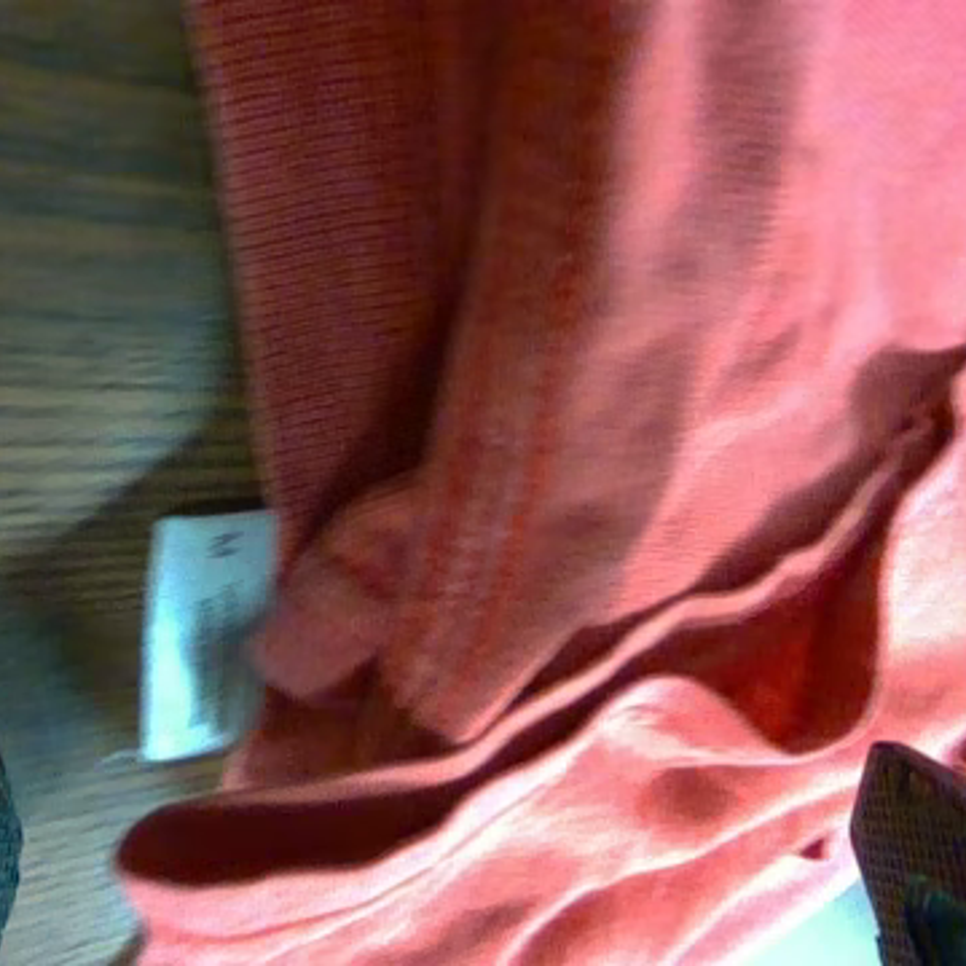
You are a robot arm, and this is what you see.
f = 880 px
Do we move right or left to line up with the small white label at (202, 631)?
It's left for the small white label at (202, 631).

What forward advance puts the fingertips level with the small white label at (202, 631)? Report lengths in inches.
About 0.5in, forward only.

